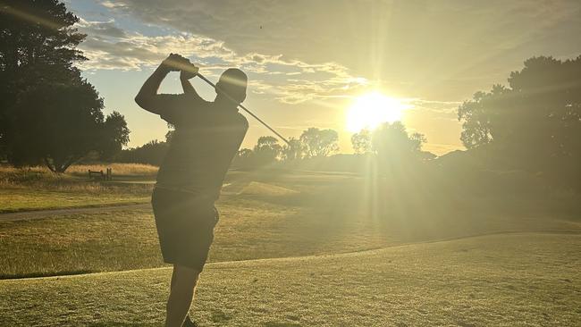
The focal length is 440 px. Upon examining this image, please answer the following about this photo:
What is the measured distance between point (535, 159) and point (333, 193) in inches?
1146

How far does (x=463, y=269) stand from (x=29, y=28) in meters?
68.5

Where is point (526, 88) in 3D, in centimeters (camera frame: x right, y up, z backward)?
(3412, 1094, -6425)

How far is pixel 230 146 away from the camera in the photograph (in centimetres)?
457

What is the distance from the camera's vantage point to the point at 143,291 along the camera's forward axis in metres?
6.88

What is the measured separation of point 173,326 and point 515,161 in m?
66.8

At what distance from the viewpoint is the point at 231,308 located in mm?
6027

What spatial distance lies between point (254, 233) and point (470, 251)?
13.3 metres

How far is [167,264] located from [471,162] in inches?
2433

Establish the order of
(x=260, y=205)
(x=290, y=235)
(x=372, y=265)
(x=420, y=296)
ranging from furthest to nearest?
(x=260, y=205)
(x=290, y=235)
(x=372, y=265)
(x=420, y=296)

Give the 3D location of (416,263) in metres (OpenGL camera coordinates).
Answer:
(3.17, -2.49, -11.10)

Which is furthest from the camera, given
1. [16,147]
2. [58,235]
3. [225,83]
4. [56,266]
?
[16,147]

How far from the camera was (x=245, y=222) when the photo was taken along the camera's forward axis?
28.5 m

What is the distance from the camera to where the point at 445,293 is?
7.28 metres

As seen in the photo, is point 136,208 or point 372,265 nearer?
point 372,265

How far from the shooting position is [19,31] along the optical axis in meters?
61.9

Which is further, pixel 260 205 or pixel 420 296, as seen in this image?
pixel 260 205

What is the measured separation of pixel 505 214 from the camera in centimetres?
3969

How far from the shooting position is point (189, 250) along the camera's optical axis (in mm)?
4262

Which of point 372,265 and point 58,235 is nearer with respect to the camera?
point 372,265

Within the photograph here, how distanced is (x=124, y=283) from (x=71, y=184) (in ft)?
121

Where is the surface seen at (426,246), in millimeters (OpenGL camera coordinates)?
(5173, -3137, -16828)

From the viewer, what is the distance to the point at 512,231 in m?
25.0
